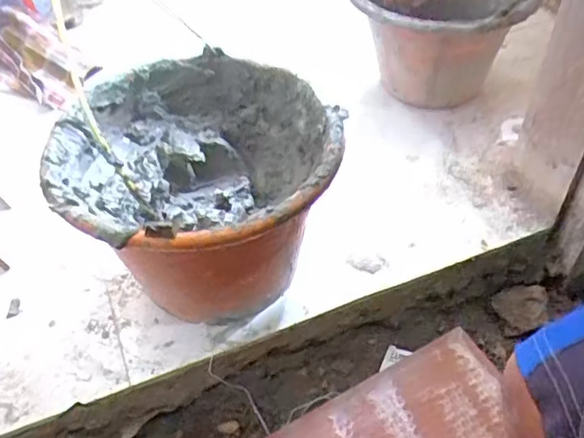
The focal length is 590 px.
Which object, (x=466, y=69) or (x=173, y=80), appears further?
(x=466, y=69)

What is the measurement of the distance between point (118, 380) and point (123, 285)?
12.0cm

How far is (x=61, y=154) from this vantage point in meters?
0.56

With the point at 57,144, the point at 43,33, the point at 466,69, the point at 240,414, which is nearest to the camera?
the point at 57,144

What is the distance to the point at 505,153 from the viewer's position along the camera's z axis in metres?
0.80

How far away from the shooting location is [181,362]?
0.61 m

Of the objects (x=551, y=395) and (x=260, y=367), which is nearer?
(x=551, y=395)

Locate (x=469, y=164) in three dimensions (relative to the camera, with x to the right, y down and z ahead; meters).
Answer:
(0.241, -0.075, 0.798)

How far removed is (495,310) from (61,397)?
1.677 feet

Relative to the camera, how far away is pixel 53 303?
0.68 m

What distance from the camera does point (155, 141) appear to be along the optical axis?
65.2 centimetres

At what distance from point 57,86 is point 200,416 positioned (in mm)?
594

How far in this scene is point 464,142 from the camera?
0.81 m

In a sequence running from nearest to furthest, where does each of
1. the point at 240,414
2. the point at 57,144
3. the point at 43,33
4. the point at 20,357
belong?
the point at 57,144, the point at 20,357, the point at 240,414, the point at 43,33

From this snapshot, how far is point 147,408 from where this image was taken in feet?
2.03

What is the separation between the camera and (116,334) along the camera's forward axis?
64.5cm

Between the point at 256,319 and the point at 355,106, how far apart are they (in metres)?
0.50

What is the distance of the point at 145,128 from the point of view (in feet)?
2.13

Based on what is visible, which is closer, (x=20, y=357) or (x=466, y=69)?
(x=20, y=357)

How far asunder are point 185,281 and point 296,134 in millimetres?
196

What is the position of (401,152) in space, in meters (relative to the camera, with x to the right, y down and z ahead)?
(0.156, -0.095, 0.837)

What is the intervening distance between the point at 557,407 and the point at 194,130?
1.636 ft

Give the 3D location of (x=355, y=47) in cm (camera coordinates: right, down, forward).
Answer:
(9.7, -26.4, 90.5)
